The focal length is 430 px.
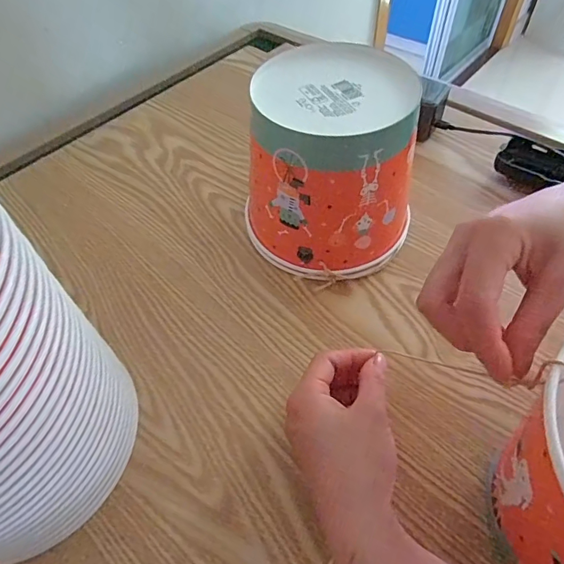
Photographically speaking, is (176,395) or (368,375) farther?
(176,395)

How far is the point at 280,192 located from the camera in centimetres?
34.2

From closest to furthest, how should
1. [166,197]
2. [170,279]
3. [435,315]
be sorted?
[435,315] → [170,279] → [166,197]

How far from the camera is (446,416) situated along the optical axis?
12.59 inches

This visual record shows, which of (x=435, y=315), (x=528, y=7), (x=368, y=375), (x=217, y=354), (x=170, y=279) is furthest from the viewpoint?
(x=528, y=7)

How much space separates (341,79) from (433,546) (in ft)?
1.124

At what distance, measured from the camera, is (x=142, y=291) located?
0.393 meters

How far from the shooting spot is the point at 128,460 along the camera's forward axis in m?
0.305

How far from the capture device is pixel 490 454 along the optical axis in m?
0.300

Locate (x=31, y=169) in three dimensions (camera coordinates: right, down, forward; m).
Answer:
(-0.297, -0.134, 0.506)

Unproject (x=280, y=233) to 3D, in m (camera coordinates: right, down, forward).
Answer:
(-0.002, -0.043, 0.374)

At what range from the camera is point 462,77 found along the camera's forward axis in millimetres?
2101

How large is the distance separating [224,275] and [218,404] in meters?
0.125

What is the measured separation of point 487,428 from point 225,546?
0.200 metres

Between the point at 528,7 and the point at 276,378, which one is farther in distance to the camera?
the point at 528,7

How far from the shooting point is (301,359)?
13.71 inches

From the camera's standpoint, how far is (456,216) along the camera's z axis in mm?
435

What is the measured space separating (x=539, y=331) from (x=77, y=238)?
0.408 meters

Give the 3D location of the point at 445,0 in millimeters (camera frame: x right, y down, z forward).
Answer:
(699, -1201, 1822)

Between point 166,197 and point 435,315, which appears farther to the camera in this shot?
point 166,197

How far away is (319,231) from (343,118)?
8.9 centimetres

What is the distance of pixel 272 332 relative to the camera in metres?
0.364

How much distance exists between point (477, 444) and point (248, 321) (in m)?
0.199
